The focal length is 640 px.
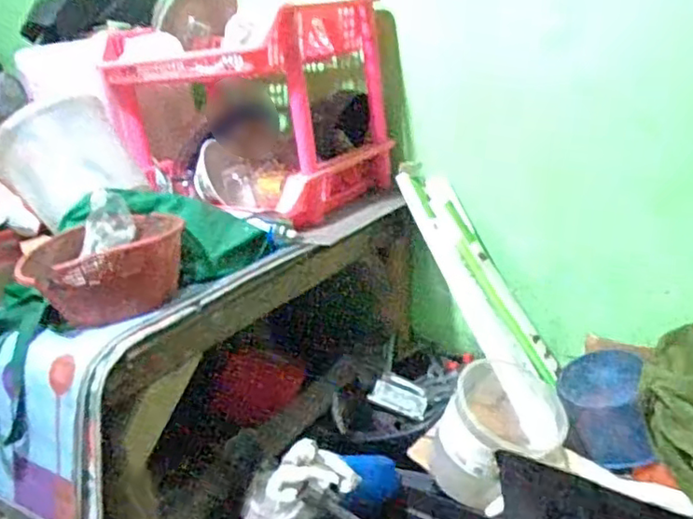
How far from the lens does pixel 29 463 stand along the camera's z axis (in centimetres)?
80.6

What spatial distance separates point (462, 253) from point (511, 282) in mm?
120

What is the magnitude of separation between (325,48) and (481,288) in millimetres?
502

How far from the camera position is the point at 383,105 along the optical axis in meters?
1.162

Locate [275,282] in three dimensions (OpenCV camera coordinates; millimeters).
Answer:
(-110, 36, 992)

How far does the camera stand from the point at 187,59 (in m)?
1.118

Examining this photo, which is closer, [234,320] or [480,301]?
[234,320]

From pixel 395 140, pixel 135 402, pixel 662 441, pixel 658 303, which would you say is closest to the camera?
pixel 135 402

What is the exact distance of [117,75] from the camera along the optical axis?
1.119 meters

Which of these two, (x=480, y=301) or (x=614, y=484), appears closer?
(x=614, y=484)

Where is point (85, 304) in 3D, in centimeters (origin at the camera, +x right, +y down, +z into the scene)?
(-32.8, 5.6, 80.4)

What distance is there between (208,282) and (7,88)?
65.7 cm

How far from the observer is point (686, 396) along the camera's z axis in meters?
0.856

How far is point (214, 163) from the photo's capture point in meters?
1.109

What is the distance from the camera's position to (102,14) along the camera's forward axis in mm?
1253

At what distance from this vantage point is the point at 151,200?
0.911 m

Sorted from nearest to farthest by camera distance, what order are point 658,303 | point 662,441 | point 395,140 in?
1. point 662,441
2. point 658,303
3. point 395,140

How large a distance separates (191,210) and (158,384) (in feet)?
0.887

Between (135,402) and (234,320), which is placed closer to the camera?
(135,402)

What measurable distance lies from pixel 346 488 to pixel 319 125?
0.591m

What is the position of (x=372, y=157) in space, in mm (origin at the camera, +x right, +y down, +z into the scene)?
(48, -189, 1168)

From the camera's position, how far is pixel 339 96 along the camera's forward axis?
1115mm

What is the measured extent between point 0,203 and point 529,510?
3.039 ft
